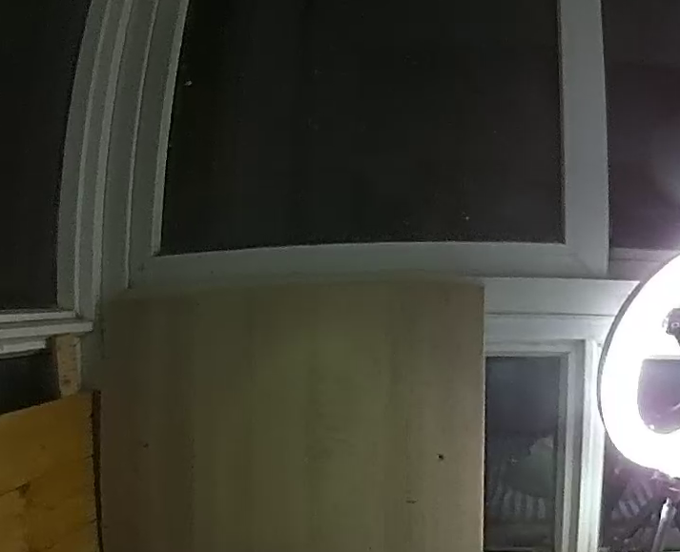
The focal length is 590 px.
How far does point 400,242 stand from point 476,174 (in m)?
0.133

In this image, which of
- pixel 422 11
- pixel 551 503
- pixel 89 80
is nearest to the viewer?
pixel 551 503

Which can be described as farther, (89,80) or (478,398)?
(89,80)

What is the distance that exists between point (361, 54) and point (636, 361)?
0.560m

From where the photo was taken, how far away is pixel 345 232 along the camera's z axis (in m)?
0.791

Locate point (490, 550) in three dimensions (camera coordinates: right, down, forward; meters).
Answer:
(0.203, 0.384, 0.742)

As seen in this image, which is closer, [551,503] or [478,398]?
[478,398]

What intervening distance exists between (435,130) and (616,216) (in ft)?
0.876

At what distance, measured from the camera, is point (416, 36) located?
786mm

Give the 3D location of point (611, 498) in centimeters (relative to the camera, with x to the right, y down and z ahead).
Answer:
(35.9, 29.3, 68.5)

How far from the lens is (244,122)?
848 millimetres

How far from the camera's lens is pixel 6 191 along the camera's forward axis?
0.778 meters

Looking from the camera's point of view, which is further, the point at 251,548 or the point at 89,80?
the point at 89,80

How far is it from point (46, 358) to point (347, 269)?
17.98 inches

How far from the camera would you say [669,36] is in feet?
2.326

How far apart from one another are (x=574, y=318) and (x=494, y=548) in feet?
1.142

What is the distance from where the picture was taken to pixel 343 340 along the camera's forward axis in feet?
2.360

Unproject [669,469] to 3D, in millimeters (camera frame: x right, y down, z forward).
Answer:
(389, 224, 594)

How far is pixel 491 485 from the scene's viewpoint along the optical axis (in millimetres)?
749

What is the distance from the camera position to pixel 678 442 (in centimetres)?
55.6

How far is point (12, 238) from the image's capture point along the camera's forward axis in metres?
0.789

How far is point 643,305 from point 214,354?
0.528 meters

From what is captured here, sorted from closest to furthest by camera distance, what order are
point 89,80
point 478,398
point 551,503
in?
point 478,398, point 551,503, point 89,80
